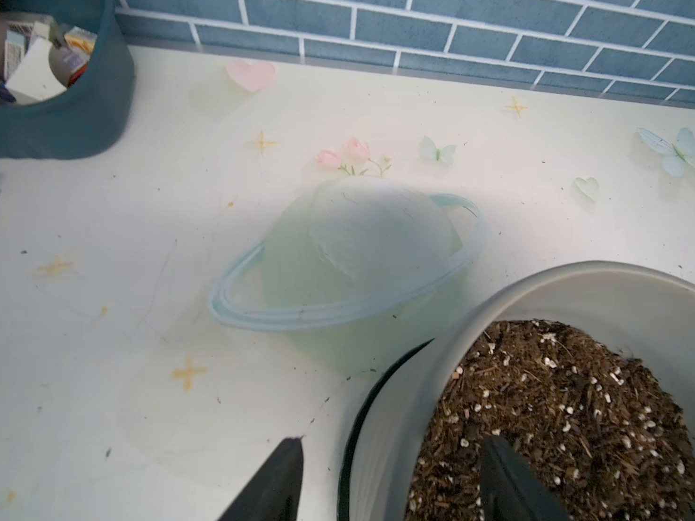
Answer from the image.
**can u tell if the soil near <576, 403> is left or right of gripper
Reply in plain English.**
Right for the soil near <576, 403>.

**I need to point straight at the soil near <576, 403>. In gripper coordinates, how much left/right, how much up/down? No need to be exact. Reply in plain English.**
It's 4 inches right and 2 inches down.

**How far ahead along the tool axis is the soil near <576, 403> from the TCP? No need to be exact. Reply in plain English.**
2 inches forward.

